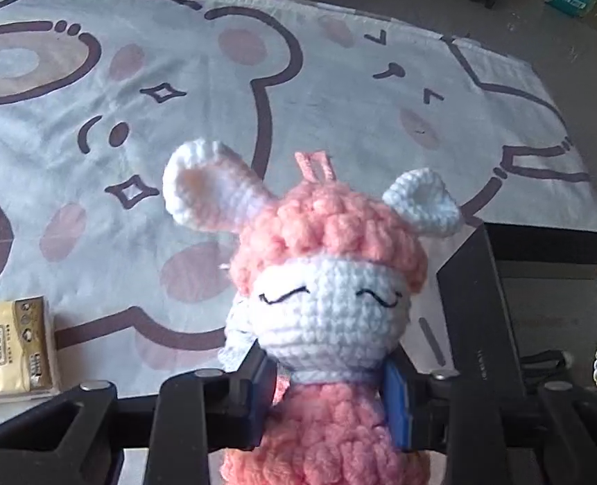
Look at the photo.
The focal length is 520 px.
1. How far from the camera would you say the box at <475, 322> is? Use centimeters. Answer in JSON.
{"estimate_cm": 30.7}
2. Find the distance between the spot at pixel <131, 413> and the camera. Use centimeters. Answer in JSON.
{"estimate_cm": 9.3}
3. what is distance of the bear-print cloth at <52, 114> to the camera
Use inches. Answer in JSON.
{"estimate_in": 14.3}
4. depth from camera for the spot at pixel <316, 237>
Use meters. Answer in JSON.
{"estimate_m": 0.133}
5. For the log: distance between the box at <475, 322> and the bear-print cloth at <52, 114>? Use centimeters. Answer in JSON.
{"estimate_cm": 34.1}
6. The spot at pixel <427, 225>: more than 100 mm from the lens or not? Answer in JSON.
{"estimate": true}
